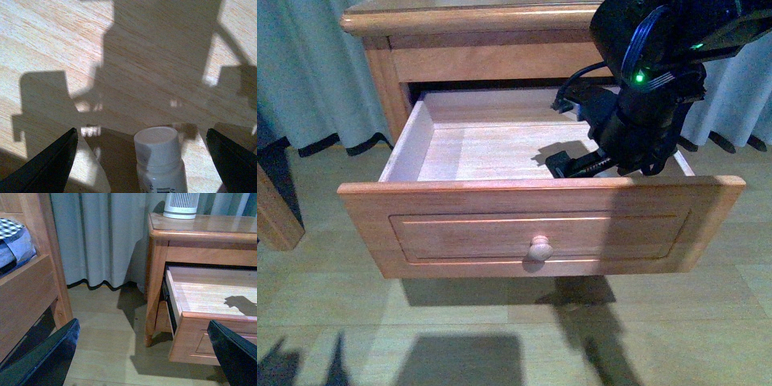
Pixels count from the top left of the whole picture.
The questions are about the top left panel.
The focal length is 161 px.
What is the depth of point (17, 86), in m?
0.11
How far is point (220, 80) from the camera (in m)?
0.12
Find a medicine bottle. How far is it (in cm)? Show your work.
Location: (157, 146)
Endpoints: (137, 163), (182, 158)
Apparent size = sqrt((182 - 137)^2 + (163 - 158)^2) = 45 px
Physical size: about 2.8 cm
Distance from the camera = focal length * physical size / apparent size = 161 * 2.8 / 45 = 10.0 cm
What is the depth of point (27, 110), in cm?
11.2
